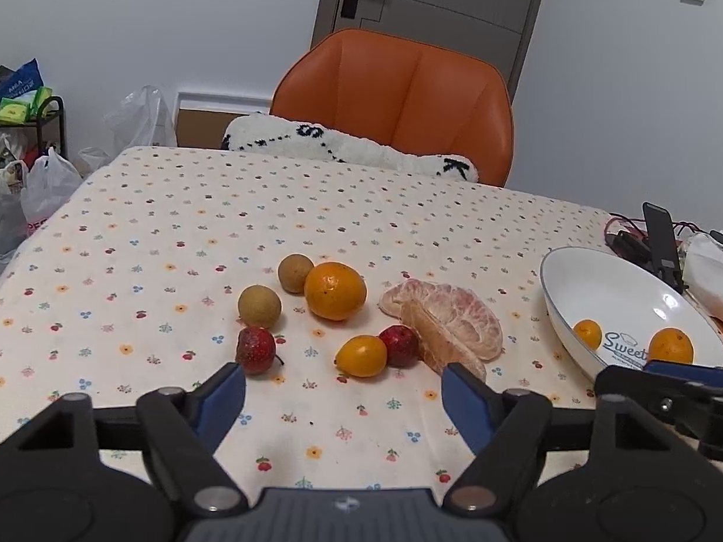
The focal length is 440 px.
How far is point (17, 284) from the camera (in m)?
0.241
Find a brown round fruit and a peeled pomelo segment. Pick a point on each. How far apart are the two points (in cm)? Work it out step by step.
Brown round fruit: pixel (296, 265), depth ≈ 29.4 cm
Peeled pomelo segment: pixel (456, 308), depth ≈ 29.5 cm
Offset across the image ≈ 11.3 cm
Depth offset = 29.5 - 29.4 = 0.1 cm
Total distance = √(offset across the image² + depth offset²) = √(11.3² + 0.1²) = 11.3 cm
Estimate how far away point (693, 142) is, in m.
0.845
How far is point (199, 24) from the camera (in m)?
1.403
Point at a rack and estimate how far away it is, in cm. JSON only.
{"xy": [49, 122], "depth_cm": 138.4}
